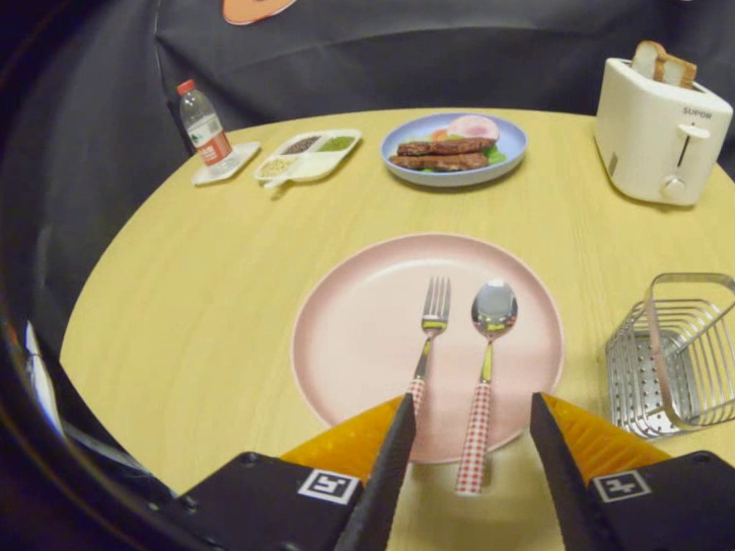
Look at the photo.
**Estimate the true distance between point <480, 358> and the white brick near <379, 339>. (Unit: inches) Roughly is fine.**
no white brick in view

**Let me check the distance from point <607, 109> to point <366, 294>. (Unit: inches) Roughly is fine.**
roughly 16 inches

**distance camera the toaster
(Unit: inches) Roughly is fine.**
roughly 8 inches

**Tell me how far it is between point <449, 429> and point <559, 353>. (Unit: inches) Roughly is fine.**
roughly 4 inches

